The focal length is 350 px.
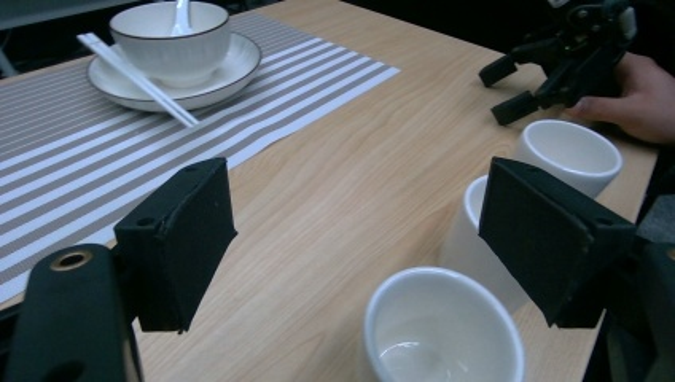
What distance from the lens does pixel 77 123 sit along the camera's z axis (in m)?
0.340

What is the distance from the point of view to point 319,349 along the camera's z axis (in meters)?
0.197

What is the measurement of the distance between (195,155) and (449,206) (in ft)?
0.750

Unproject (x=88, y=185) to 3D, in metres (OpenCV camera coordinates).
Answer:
(-0.203, -0.004, 0.280)

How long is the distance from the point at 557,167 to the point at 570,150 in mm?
49

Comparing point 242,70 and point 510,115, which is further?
point 242,70

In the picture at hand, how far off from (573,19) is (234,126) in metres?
0.334

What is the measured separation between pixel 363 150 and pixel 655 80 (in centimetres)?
29.1

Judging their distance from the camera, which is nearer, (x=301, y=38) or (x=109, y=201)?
(x=109, y=201)

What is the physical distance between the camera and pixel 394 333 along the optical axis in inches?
7.28

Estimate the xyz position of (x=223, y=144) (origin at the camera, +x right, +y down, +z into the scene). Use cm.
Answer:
(-10.6, -4.4, 32.7)

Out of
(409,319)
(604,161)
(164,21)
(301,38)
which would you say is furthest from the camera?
(301,38)

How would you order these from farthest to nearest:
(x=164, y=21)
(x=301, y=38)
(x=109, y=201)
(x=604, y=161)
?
1. (x=301, y=38)
2. (x=164, y=21)
3. (x=109, y=201)
4. (x=604, y=161)

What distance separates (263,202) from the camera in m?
0.275

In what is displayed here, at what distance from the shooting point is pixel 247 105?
375 millimetres

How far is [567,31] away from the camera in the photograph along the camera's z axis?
33.1 cm

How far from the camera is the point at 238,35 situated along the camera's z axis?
16.97 inches

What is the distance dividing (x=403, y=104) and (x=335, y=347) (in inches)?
11.14

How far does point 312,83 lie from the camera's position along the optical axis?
0.416 meters

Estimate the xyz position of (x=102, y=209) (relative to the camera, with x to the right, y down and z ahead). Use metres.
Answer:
(-0.179, 0.015, 0.263)

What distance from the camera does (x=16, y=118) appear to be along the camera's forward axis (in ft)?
1.119

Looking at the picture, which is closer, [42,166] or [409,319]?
[409,319]

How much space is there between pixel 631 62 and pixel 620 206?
15.8cm
